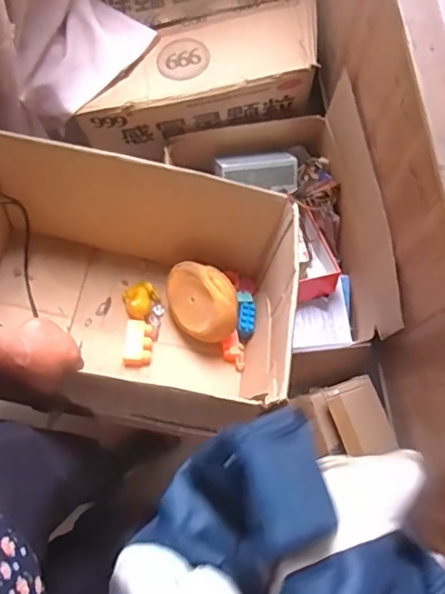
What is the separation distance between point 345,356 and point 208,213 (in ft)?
1.214

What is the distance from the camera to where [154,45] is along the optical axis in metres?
1.091

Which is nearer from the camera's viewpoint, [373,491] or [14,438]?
[373,491]

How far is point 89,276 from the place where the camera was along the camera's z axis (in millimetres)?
1013

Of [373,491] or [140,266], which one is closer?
[373,491]

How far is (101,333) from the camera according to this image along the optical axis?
3.215ft

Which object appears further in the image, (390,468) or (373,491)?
(390,468)

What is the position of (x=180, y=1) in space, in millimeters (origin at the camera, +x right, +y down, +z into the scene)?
(-93, -636, 1146)

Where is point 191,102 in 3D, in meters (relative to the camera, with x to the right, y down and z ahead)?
(-0.064, -0.384, 1.050)

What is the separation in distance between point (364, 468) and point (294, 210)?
475mm

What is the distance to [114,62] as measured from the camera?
106.4 centimetres

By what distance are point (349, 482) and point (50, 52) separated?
104.2 centimetres

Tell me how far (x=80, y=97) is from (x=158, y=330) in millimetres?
486

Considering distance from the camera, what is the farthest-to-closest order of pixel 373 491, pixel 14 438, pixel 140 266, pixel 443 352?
pixel 140 266
pixel 443 352
pixel 14 438
pixel 373 491

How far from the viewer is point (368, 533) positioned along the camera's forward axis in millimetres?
388

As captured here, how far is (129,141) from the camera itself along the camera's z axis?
3.749ft

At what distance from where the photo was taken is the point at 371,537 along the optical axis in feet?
1.273

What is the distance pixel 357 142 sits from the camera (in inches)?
41.24

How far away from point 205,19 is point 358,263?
60.6 centimetres

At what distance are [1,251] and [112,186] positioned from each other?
0.266 m

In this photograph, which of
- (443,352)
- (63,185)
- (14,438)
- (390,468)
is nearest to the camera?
(390,468)

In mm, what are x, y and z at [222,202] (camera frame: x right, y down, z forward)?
(-2, -156, 873)

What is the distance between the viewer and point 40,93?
106.0 centimetres
